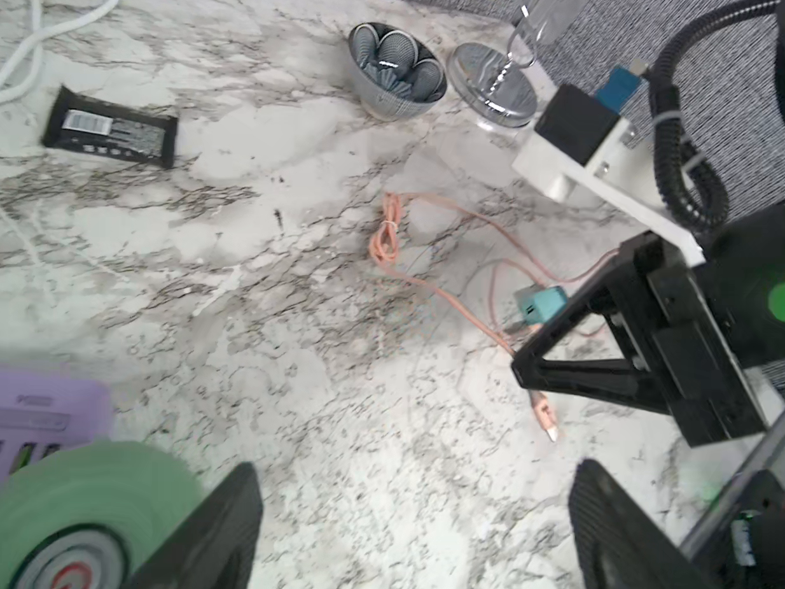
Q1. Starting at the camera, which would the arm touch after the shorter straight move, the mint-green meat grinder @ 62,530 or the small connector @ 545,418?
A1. the mint-green meat grinder

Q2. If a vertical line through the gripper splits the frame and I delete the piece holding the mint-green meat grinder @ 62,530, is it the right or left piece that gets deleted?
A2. left

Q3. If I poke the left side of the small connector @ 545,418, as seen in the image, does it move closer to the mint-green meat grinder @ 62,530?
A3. no

